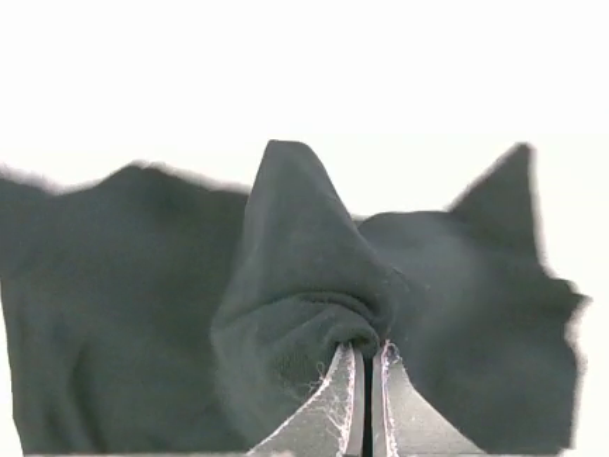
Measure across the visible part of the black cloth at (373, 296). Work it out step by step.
True size ≈ 36.4 cm
Endpoints: (2, 298), (581, 296)
Apparent size = √((581 − 2)² + (298 − 296)²) = 579 px
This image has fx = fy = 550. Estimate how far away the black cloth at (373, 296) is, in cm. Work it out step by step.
Distance from the camera = focal length × true size ÷ apparent size = 550 × 36.4 ÷ 579 = 34.6 cm
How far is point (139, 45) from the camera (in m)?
0.378
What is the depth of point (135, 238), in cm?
33.6
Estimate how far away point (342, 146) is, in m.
0.366
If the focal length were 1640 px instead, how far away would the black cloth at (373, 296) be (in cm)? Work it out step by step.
Distance from the camera = focal length × true size ÷ apparent size = 1640 × 36.4 ÷ 579 = 103.1 cm
